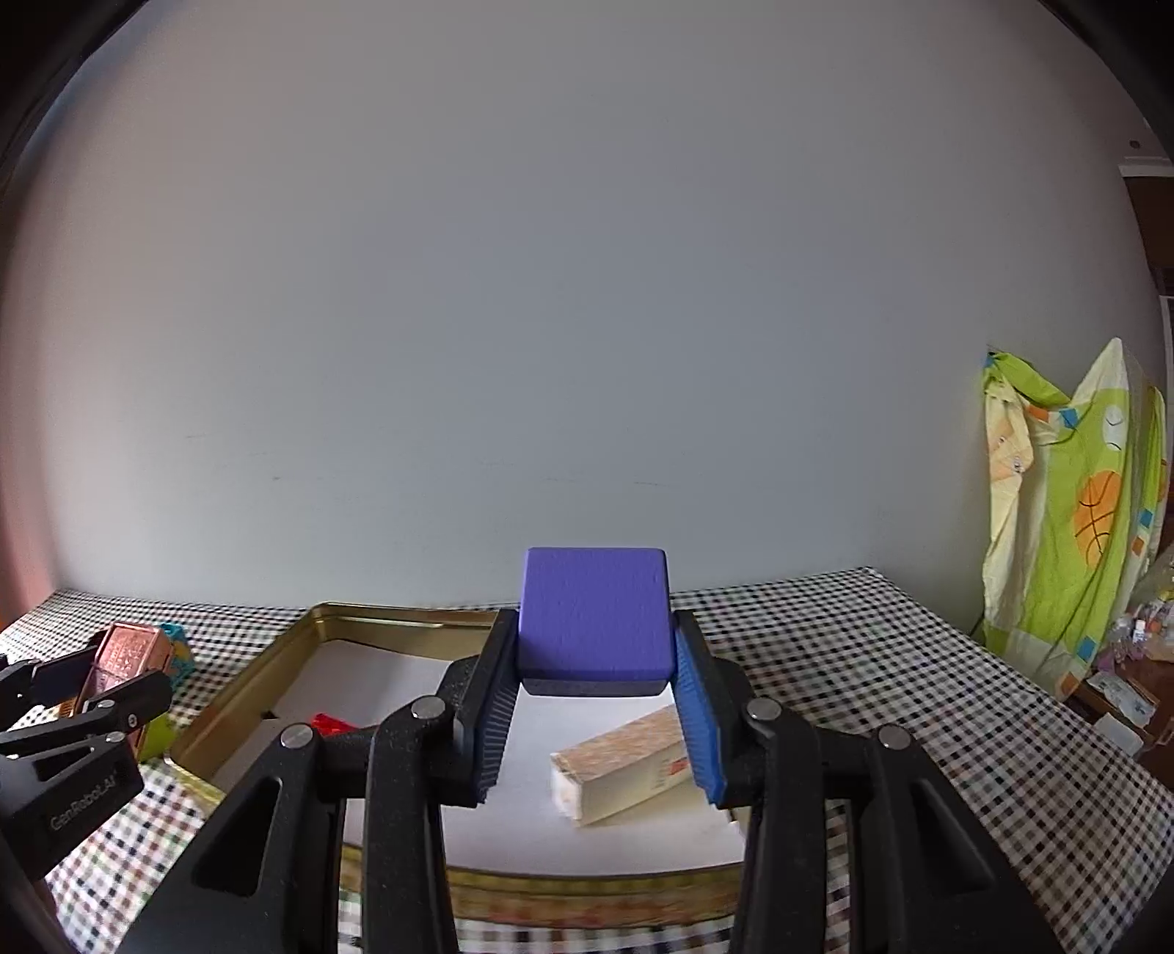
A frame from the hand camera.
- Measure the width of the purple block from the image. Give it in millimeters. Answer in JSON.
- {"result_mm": 37}
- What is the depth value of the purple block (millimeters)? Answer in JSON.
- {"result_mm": 108}
